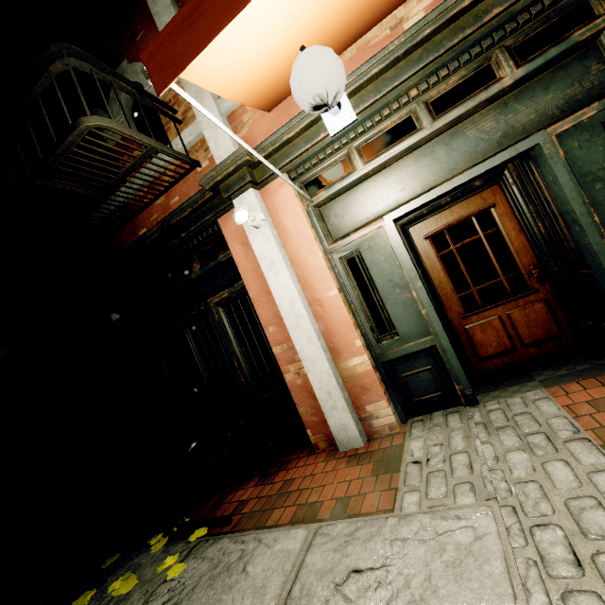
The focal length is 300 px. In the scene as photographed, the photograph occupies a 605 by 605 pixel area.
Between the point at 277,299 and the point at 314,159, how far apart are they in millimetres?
1599

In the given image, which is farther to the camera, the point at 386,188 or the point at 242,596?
the point at 386,188

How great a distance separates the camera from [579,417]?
2.22m

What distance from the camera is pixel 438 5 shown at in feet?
8.87

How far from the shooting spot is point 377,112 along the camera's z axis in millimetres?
3023

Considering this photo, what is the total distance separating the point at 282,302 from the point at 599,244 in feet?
9.46

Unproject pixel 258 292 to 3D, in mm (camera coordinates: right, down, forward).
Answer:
(-538, -121, 3701)

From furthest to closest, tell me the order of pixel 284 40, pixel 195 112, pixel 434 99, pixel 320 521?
pixel 195 112
pixel 434 99
pixel 320 521
pixel 284 40

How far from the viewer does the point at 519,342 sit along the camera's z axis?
12.4ft

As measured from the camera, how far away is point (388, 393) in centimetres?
333

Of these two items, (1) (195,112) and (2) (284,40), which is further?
(1) (195,112)

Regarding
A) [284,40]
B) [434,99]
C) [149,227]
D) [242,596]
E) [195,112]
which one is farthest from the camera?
[149,227]

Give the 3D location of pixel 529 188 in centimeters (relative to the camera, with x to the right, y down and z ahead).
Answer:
(256, -128, 340)

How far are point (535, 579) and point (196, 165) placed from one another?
14.6ft

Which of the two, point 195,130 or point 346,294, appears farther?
point 195,130

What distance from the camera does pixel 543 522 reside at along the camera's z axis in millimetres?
1536

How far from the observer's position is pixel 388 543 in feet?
5.97

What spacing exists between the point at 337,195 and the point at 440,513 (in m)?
2.97

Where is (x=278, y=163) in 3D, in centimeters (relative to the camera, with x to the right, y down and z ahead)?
(-27, -156, 338)

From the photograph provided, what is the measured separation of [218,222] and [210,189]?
17.3 inches

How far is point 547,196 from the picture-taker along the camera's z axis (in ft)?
10.8

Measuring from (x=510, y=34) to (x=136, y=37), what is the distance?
4.45 metres

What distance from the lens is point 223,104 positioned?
3547 millimetres
